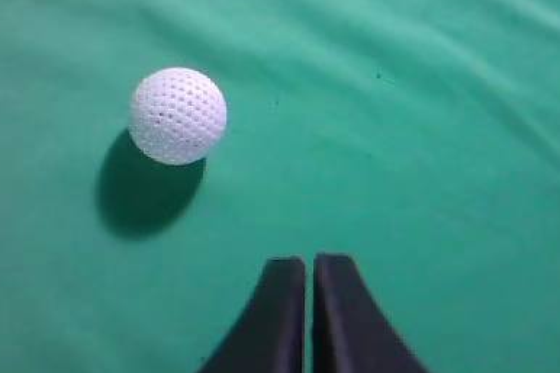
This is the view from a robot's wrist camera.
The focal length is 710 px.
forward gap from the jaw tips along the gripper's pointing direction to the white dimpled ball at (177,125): 0.157 meters
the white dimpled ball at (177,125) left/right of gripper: Left
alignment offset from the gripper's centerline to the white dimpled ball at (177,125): 0.052 meters left and 0.027 meters down
